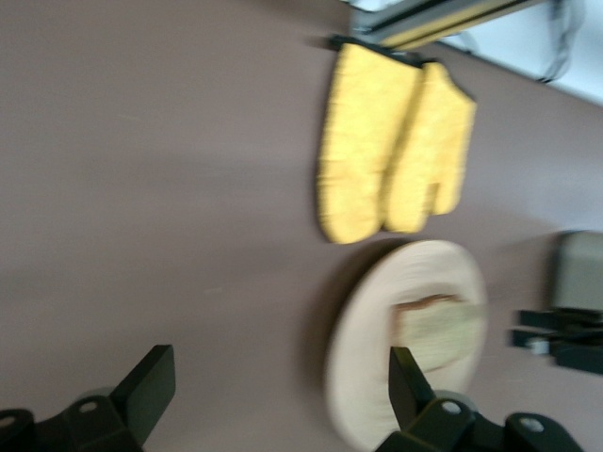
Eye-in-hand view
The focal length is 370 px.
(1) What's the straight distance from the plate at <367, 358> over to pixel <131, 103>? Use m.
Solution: about 0.418 metres
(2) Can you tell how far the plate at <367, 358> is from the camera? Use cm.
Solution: about 50.4 centimetres
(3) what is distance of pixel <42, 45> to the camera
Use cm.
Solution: about 27.1 centimetres
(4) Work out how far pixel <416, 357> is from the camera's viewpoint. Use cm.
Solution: about 53.8 centimetres
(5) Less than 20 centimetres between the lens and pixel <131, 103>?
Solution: no
